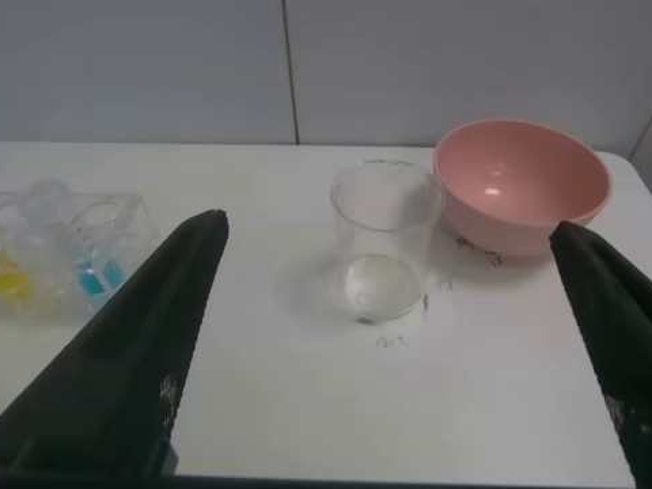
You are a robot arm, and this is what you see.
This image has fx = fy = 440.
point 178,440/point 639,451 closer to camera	point 639,451
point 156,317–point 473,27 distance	438 mm
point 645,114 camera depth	467 mm
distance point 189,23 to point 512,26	314 mm
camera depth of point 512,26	415 mm
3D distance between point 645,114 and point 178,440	557 mm
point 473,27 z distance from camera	419 mm
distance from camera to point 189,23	440 mm
